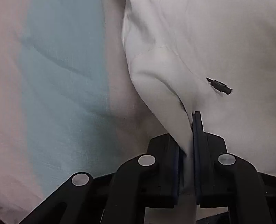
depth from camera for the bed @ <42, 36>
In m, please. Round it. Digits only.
0.27
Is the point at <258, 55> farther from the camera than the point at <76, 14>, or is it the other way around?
point at <76, 14>
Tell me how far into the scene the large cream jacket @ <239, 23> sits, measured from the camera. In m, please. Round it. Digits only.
0.23
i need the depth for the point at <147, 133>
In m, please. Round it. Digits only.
0.25
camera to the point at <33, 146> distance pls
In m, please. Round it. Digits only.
0.27
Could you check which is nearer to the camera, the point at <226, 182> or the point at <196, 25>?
point at <226, 182>
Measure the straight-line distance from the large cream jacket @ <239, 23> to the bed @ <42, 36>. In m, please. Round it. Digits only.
0.27
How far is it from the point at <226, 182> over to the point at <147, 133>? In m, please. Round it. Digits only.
0.17
